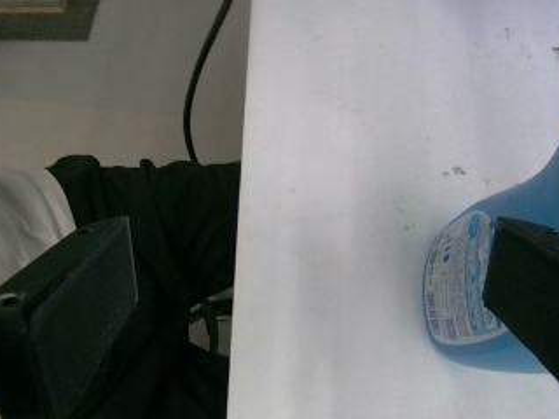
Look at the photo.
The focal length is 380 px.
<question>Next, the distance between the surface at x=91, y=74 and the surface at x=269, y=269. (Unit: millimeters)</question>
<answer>1168</answer>
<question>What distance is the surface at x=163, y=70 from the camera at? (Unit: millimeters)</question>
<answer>1150</answer>
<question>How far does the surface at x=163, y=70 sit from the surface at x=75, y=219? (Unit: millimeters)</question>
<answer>891</answer>
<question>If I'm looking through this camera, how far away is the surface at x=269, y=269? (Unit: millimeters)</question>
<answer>267</answer>
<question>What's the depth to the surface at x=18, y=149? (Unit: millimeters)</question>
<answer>1100</answer>
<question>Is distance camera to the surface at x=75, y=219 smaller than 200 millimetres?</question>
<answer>No</answer>
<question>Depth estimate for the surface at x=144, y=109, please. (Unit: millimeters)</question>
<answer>1109</answer>
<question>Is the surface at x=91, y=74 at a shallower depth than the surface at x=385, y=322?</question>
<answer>No</answer>
